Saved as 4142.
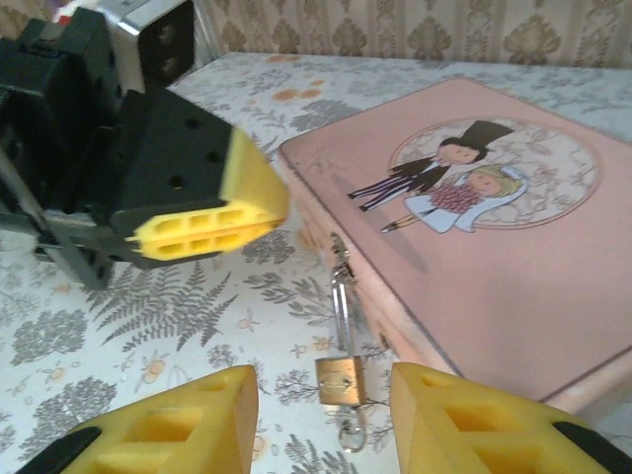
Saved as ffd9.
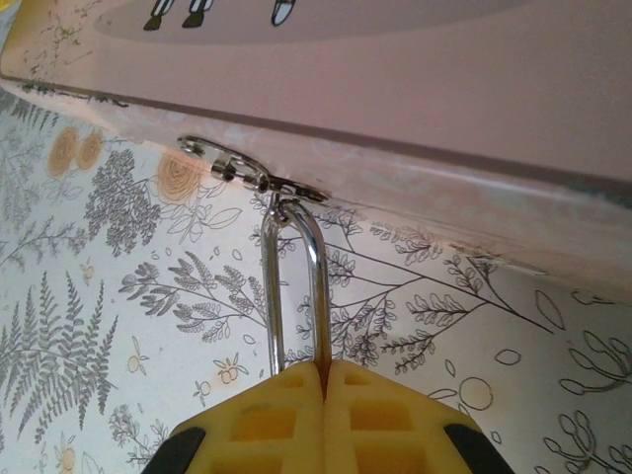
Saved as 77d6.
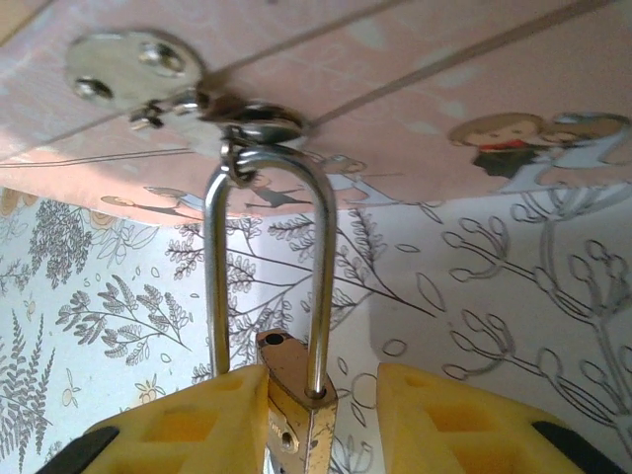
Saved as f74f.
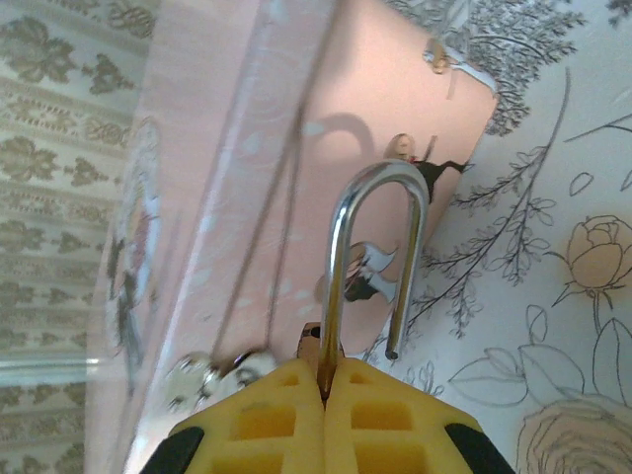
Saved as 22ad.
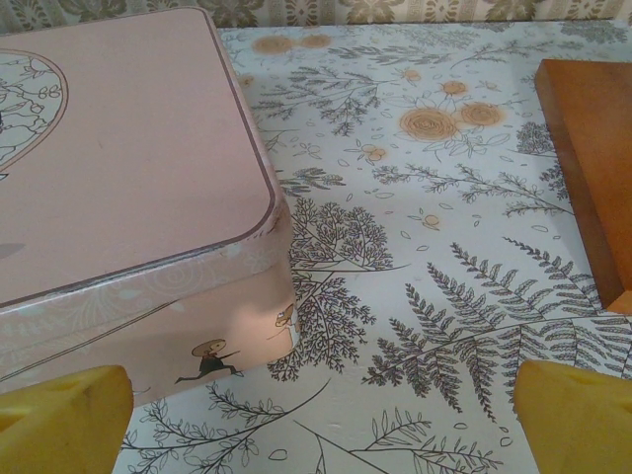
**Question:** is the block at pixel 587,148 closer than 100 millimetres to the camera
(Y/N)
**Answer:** N

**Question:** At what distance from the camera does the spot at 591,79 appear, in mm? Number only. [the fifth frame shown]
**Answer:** 278

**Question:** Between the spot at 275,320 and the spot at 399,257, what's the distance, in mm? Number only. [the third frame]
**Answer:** 46

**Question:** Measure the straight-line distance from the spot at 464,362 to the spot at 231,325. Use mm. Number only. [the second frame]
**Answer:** 94

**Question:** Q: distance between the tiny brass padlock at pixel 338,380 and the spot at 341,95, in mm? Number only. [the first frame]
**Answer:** 435

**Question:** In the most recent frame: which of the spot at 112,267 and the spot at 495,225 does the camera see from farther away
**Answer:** spot at 495,225

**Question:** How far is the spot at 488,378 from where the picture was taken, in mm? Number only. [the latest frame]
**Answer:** 162

